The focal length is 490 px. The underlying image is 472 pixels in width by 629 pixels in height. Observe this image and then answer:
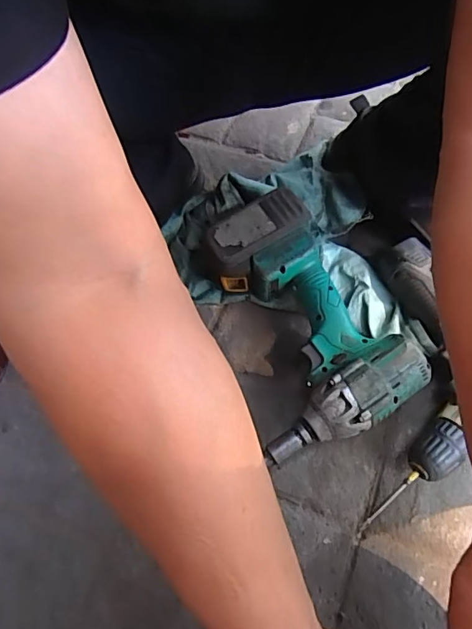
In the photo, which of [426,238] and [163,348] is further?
[426,238]

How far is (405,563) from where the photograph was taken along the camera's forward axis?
1.379ft

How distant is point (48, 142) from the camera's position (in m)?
0.18

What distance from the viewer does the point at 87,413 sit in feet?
0.72

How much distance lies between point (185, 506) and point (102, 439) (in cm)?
4.9

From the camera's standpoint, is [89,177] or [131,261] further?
[131,261]

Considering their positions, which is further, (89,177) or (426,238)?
(426,238)

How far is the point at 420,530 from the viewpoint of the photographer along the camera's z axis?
432 mm

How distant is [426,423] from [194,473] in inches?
12.57

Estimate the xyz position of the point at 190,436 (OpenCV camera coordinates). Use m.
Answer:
(-0.021, 0.057, 0.228)

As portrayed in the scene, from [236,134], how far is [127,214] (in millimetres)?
478

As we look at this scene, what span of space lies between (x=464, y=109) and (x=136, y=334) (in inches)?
7.94

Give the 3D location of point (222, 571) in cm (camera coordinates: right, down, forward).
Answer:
(-0.6, 11.8, 22.4)

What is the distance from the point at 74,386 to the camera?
0.715 ft

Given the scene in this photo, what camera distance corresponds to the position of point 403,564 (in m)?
0.42

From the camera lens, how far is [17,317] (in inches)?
8.46

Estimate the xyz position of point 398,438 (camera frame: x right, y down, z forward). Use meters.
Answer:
(0.157, 0.119, 0.469)

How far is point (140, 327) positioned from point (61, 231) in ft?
0.18

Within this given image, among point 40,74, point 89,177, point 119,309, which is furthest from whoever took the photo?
point 119,309

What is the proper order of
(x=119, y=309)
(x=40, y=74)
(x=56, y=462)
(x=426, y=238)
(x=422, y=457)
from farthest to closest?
(x=426, y=238) → (x=56, y=462) → (x=422, y=457) → (x=119, y=309) → (x=40, y=74)

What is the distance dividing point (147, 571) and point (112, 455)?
249 mm

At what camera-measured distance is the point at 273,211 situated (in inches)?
19.62

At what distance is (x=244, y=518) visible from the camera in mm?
234
